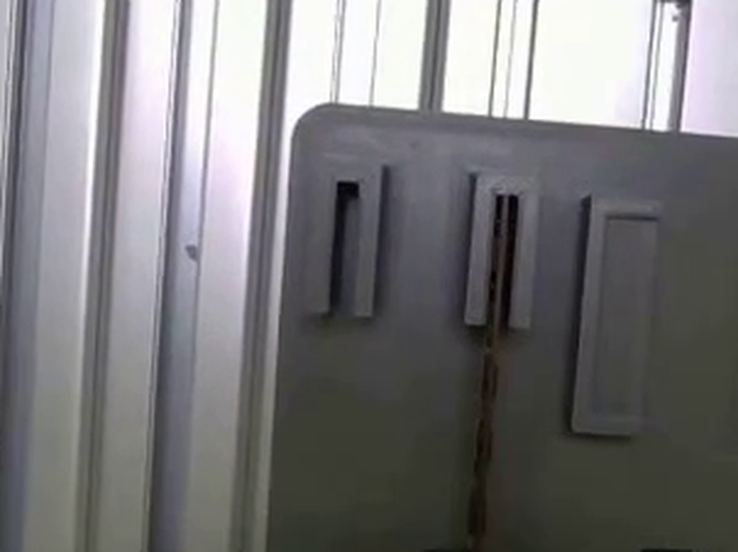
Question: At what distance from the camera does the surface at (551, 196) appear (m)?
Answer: 0.233 m.

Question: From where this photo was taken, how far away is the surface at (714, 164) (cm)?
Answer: Maybe 23.1 cm.

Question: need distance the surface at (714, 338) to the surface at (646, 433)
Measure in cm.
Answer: Around 2.9 cm, point to point.

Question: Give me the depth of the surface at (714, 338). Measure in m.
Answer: Estimated at 0.234 m.

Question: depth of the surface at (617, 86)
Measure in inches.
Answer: 9.4 in from the camera.

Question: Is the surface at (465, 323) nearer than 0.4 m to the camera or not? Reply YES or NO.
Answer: YES

